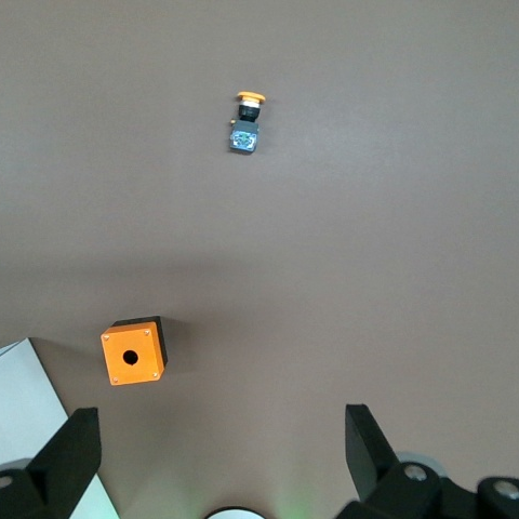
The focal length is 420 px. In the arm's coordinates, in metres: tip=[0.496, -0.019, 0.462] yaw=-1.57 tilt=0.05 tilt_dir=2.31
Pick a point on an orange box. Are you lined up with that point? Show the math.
Orange box: at (133, 343)
Where the gripper would land: (250, 255)
Gap right in the picture ≈ -0.162 m
Gap up in the picture ≈ -0.114 m
Picture right, in the arm's axes = (cos(yaw), sin(yaw)) = (cos(-1.57), sin(-1.57)) = (0.001, -1.000)
Picture up, in the arm's axes = (-sin(yaw), cos(yaw)) = (1.000, 0.001)
Move = gap right × picture right + gap up × picture up = -0.162 × (0.001, -1.000) + (-0.114) × (1.000, 0.001) = (-0.114, 0.162) m
Target = tip + move = (0.496, -0.019) + (-0.114, 0.162) = (0.382, 0.143) m
Length of the move = √((-0.114)² + 0.162²) = 0.198 m
Lined up (within 0.02 m)? 0.198 ≥ 0.02, so no
